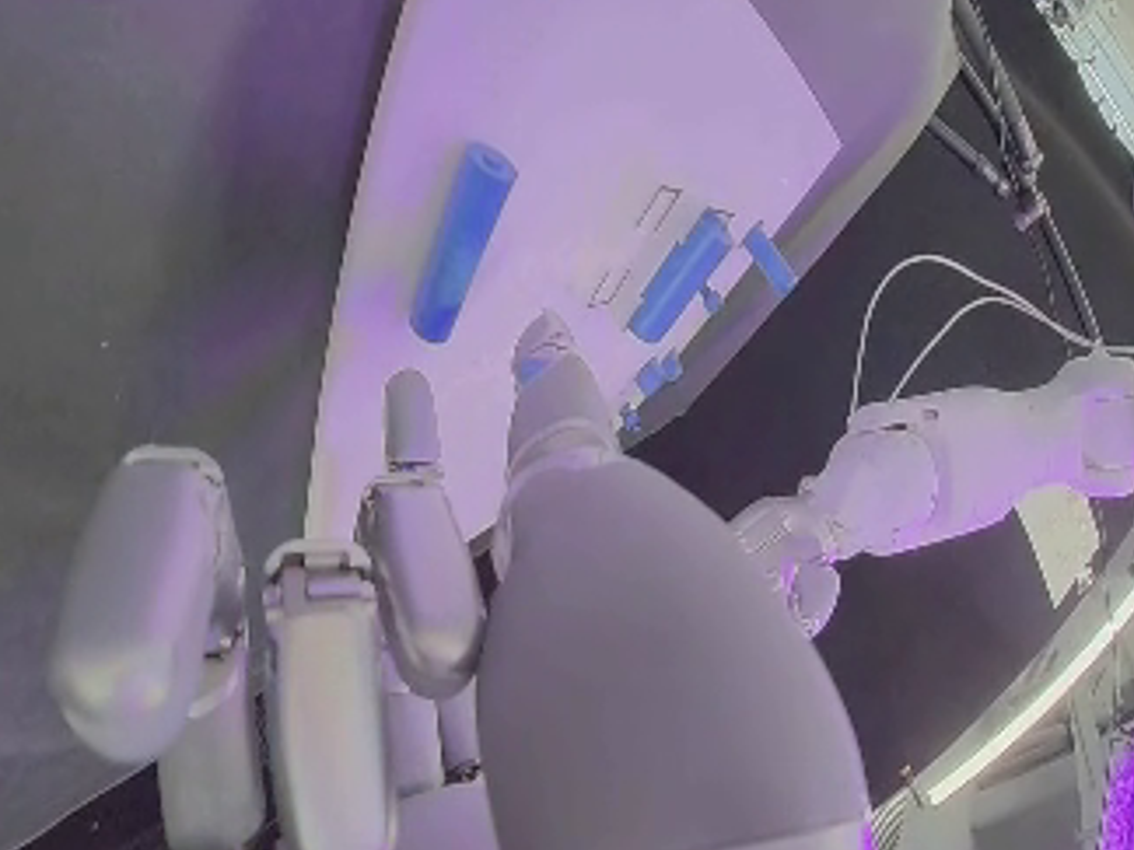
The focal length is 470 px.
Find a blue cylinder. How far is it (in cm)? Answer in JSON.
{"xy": [481, 187], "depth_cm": 10.7}
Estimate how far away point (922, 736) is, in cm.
84.8
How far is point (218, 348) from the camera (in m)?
0.109
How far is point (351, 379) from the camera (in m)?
0.152
